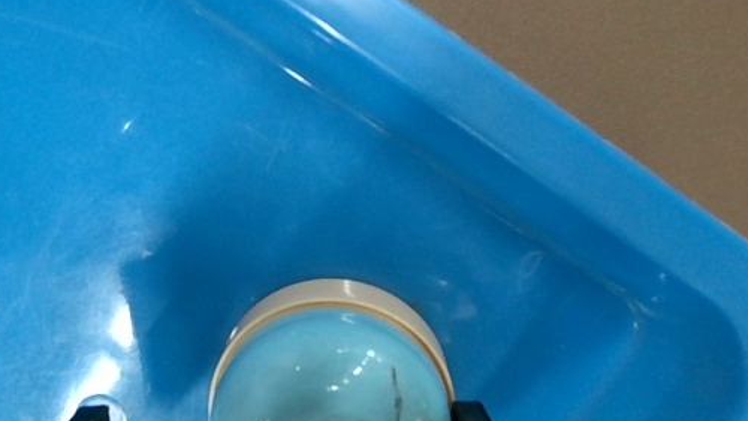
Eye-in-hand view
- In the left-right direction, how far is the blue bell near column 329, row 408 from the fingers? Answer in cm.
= right: 1.3
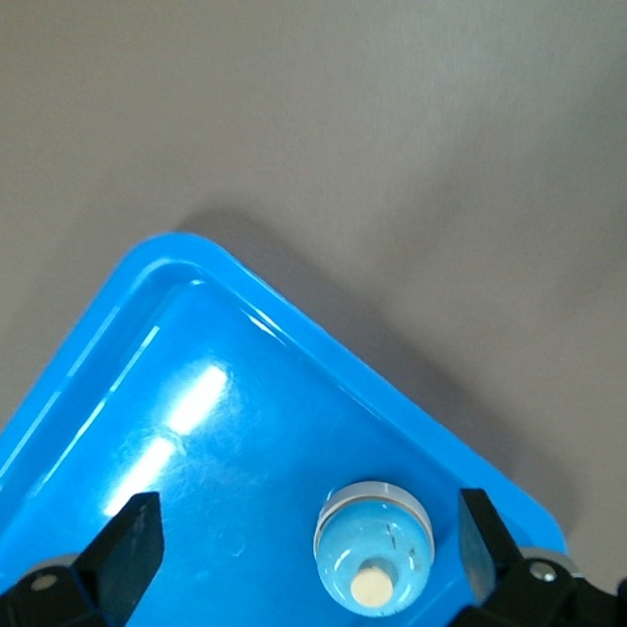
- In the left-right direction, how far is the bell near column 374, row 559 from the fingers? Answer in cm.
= right: 2.7
